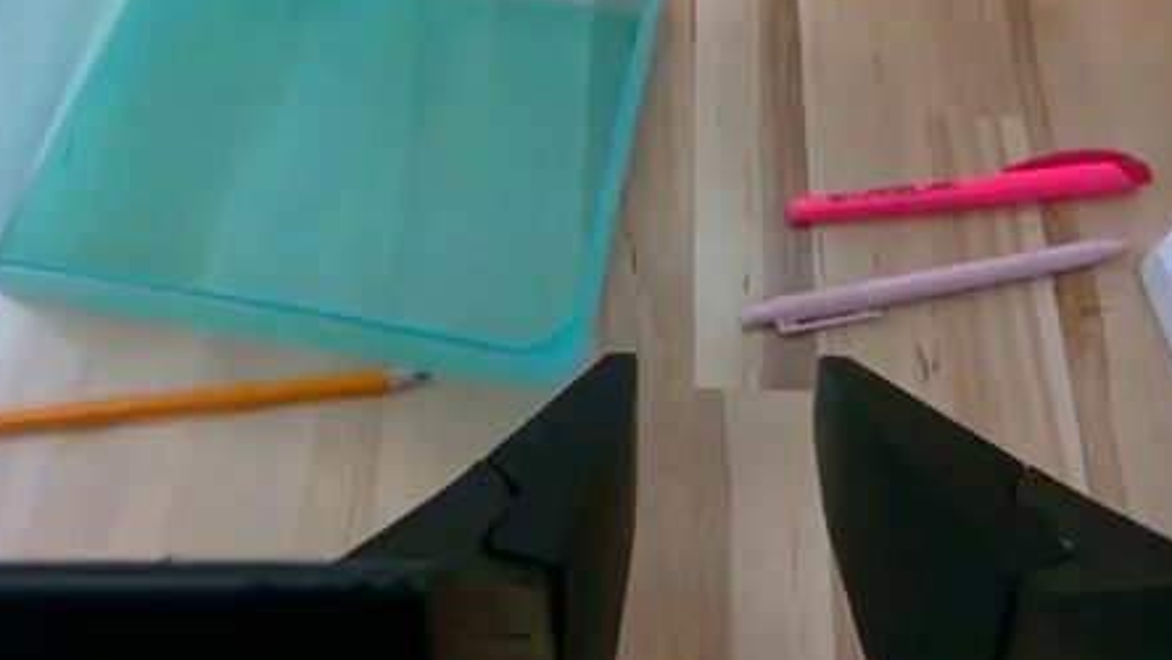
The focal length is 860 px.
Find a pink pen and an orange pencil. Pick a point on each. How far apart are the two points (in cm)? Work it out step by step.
Pink pen: pixel (1070, 175), depth ≈ 32.0 cm
Orange pencil: pixel (125, 410), depth ≈ 29.9 cm
Difference in the image plane ≈ 35.3 cm
Depth difference = 32.0 - 29.9 = 2.1 cm
Straight-line distance = √(difference in the image plane² + depth difference²) = √(35.3² + 2.1²) = 35.4 cm
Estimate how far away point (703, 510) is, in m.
0.286
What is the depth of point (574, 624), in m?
0.063
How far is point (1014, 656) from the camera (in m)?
0.061
